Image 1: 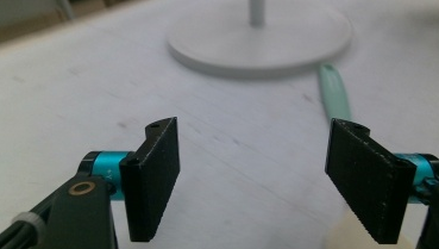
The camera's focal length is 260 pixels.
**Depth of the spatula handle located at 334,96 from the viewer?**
about 19.4 centimeters

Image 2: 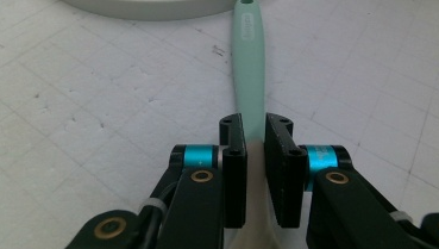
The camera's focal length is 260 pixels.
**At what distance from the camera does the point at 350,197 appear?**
about 6.1 centimeters

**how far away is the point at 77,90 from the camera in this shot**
about 13.1 centimeters

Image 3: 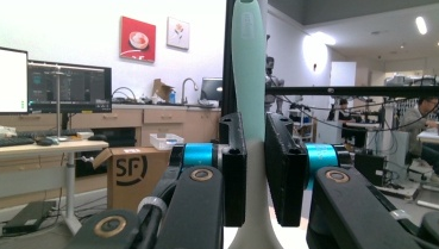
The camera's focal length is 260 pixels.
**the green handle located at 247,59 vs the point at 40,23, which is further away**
the point at 40,23

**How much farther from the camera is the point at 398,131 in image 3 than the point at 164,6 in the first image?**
253.1 centimeters

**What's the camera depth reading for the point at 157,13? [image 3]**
about 329.9 centimeters

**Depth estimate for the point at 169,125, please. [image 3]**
about 305.5 centimeters

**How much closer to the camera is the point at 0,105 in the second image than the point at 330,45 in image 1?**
11.6 centimeters

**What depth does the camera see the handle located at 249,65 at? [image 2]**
about 12.1 centimeters

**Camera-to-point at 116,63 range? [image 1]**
about 27.5 centimeters

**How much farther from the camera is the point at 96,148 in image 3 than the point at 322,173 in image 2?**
141.2 centimeters

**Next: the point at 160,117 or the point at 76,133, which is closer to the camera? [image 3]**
the point at 76,133

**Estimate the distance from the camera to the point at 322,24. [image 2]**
about 16.1 centimeters

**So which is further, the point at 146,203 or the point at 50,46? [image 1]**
the point at 50,46

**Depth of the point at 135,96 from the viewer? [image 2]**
about 12.9 centimeters

